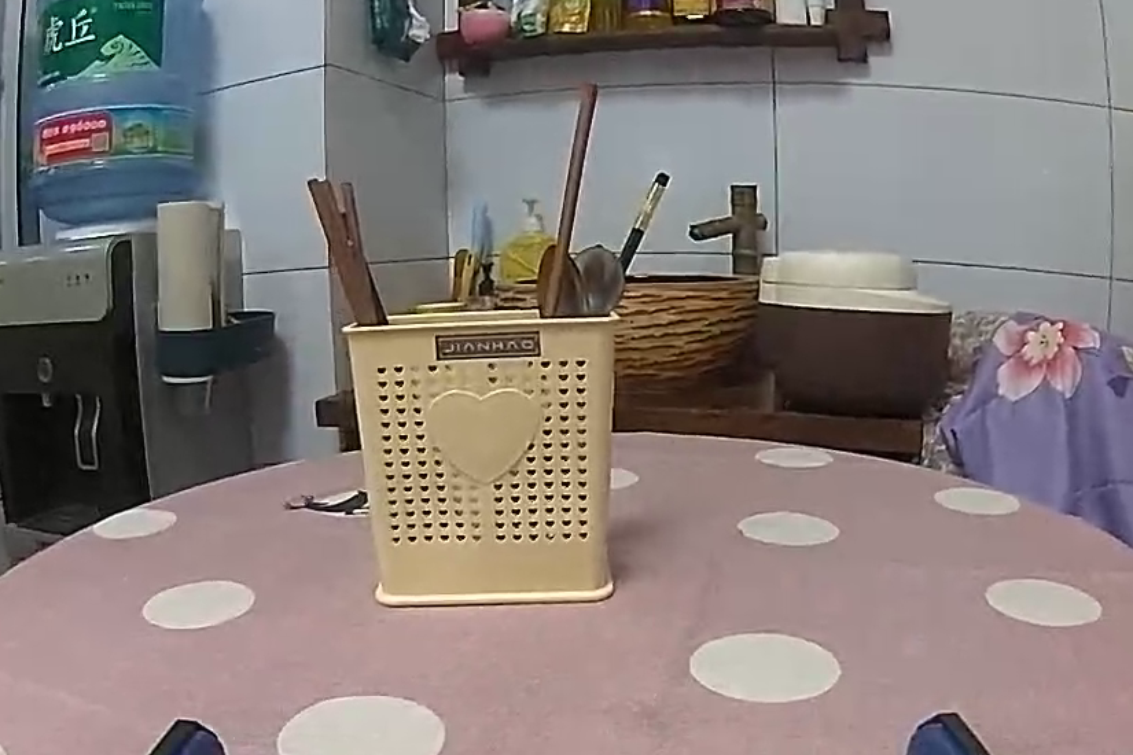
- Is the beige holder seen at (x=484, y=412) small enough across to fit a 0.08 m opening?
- No.
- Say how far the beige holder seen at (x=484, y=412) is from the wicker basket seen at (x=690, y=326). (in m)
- ~0.65 m.
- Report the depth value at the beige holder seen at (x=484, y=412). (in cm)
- ~43 cm.
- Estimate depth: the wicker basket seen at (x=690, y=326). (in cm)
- ~103 cm.
